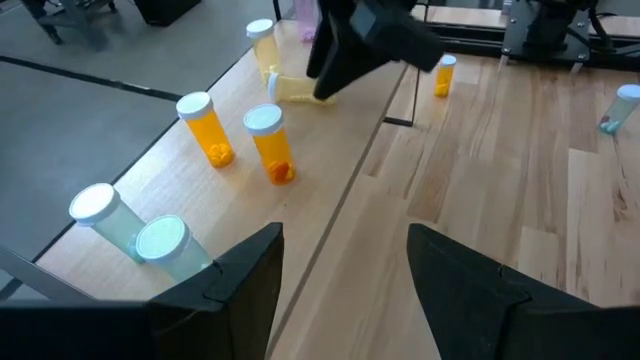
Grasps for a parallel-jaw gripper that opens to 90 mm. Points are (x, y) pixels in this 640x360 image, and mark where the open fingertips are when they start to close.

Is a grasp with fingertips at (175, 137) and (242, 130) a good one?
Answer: Yes

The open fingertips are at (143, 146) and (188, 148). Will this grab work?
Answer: No

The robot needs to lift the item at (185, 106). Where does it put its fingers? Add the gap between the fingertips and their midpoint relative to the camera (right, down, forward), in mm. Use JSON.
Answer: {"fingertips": [[181, 145], [235, 119]], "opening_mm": 47, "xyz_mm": [-91, -41, 262]}

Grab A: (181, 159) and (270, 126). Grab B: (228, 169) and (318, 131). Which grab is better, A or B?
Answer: B

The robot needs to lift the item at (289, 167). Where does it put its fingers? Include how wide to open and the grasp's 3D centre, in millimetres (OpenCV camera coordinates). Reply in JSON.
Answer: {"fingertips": [[243, 158], [303, 137]], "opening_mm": 48, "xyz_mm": [-36, -26, 243]}

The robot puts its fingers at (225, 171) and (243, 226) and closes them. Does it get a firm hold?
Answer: No

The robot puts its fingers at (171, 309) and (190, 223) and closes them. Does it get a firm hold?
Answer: Yes

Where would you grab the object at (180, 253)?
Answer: [[152, 295], [218, 232]]

